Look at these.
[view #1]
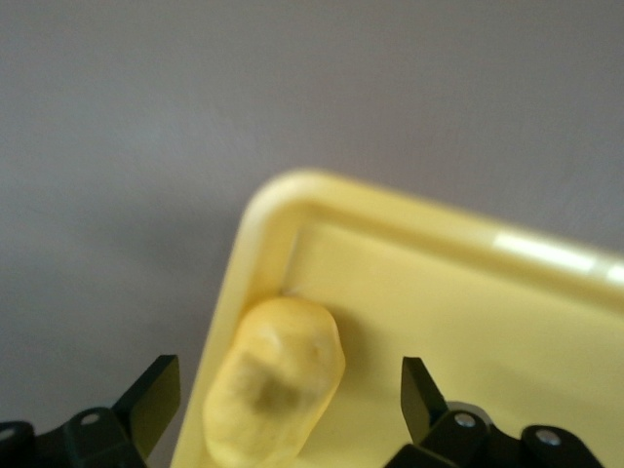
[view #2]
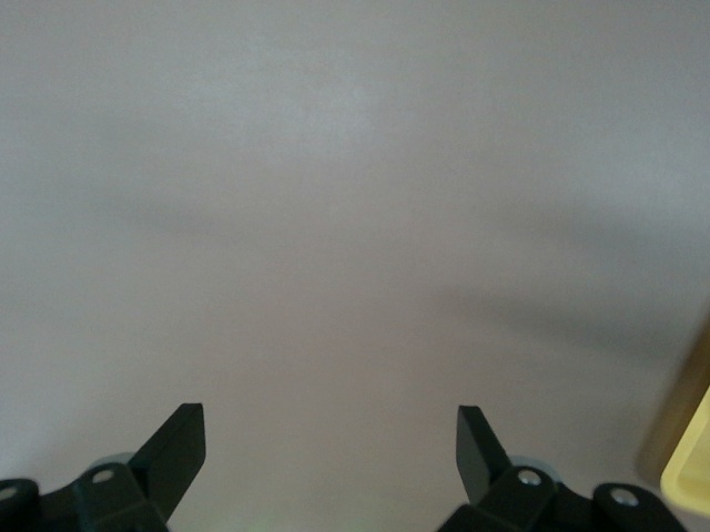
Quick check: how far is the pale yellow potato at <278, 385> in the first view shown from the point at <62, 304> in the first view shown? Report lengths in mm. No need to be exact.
~179 millimeters
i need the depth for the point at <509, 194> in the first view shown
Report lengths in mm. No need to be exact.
~203 millimeters
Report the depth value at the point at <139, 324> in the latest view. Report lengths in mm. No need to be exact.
~563 millimeters
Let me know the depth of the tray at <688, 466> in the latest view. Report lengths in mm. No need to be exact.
~471 millimeters
